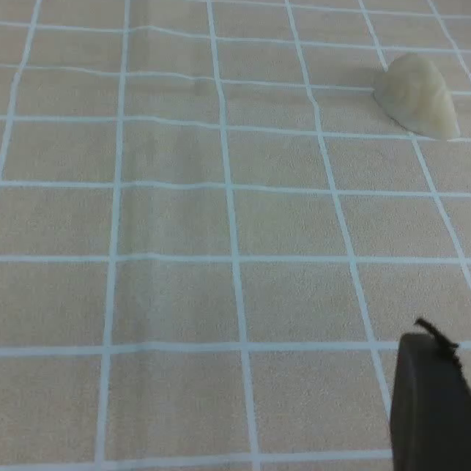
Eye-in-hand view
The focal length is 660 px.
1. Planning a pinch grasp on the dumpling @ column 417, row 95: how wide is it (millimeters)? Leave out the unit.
34
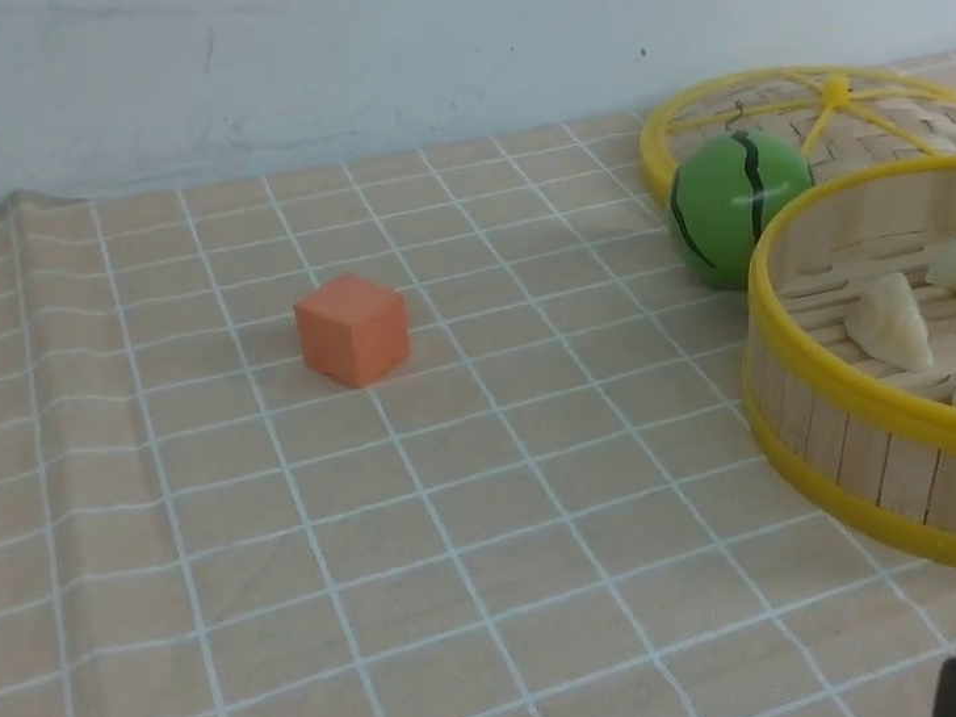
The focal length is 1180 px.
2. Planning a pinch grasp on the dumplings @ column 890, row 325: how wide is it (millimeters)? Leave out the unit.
29
